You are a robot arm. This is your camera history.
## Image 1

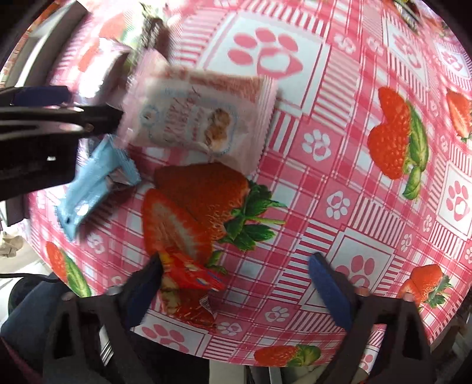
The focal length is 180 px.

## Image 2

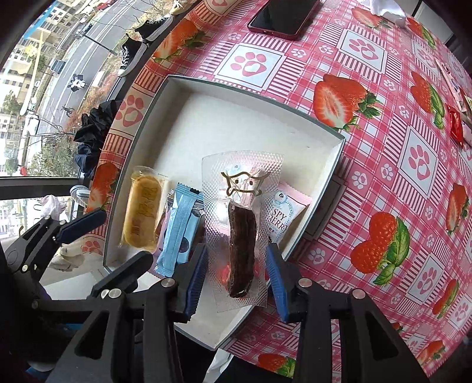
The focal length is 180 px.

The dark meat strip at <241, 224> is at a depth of 15 centimetres.
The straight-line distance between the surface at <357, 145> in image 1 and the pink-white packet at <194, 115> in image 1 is 8 centimetres.
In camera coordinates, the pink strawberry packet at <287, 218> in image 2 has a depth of 16 centimetres.
